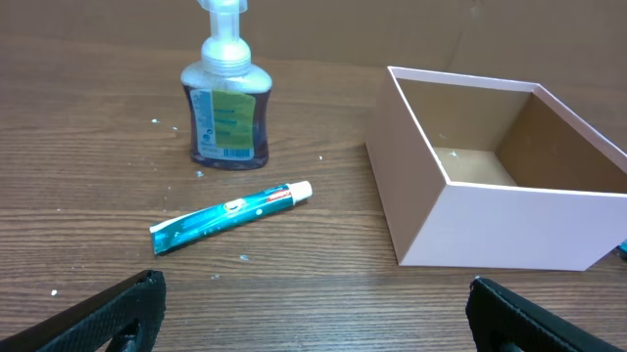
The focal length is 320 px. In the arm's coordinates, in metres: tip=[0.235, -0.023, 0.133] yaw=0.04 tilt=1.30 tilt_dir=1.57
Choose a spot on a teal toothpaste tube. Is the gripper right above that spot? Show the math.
Teal toothpaste tube: pixel (197, 225)
Spot straight below the gripper: below the image
Gap right in the image ≈ -0.080 m
Gap up in the image ≈ 0.124 m
Image right, in the arm's axes = (cos(yaw), sin(yaw)) = (cos(0.04), sin(0.04)) = (0.999, 0.040)
Image up, in the arm's axes = (-sin(yaw), cos(yaw)) = (-0.040, 0.999)
Move = gap right * image right + gap up * image up = -0.080 * (0.999, 0.040) + 0.124 * (-0.040, 0.999) = (-0.085, 0.121) m
Target = tip + move = (0.235, -0.023) + (-0.085, 0.121) = (0.150, 0.098) m
Length of the move = sqrt((-0.085)^2 + 0.121^2) = 0.148 m
Lined up (within 0.02 m)? 0.148 >= 0.02, so no
